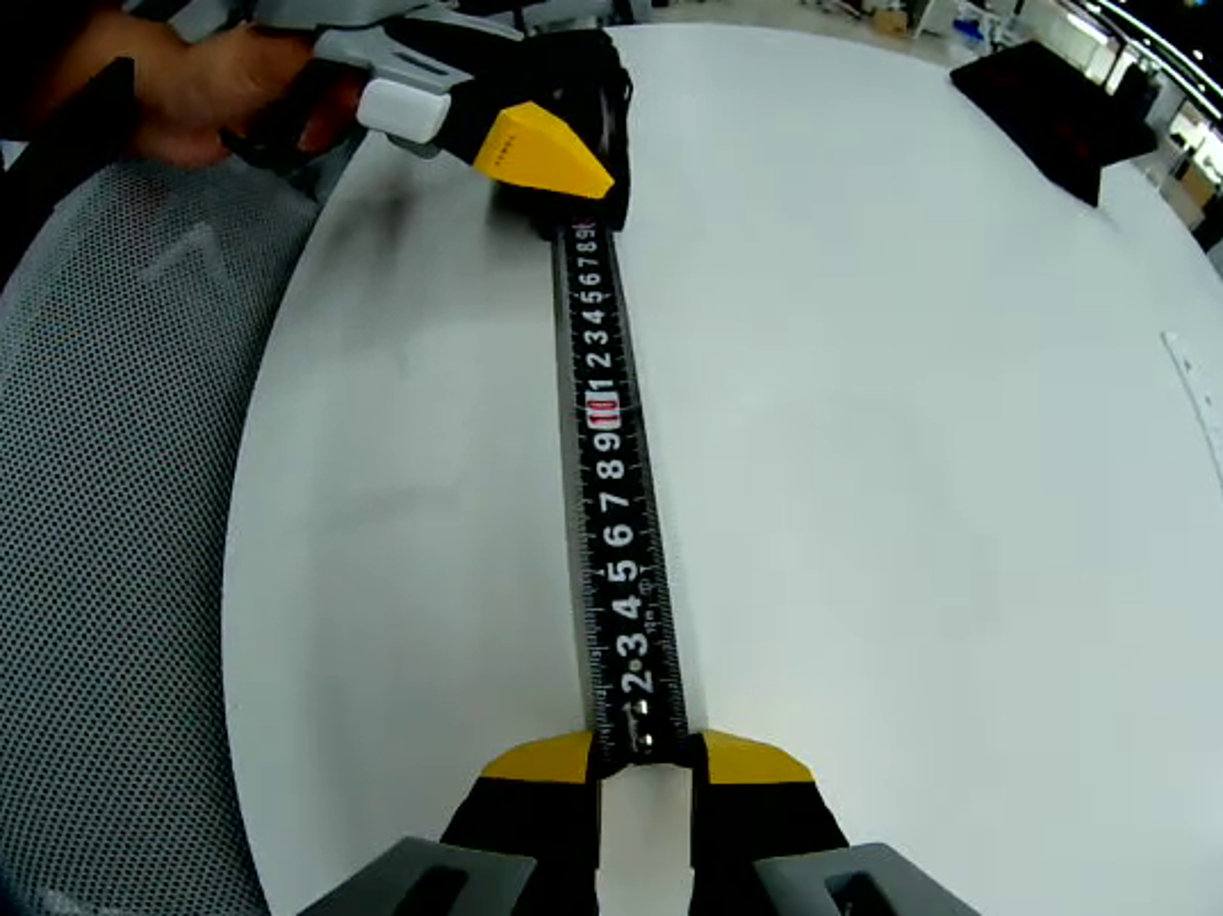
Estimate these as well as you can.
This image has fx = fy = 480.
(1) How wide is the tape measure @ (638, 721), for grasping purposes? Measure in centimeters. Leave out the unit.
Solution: 2.2
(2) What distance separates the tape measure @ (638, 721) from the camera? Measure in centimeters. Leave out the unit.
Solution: 10.6
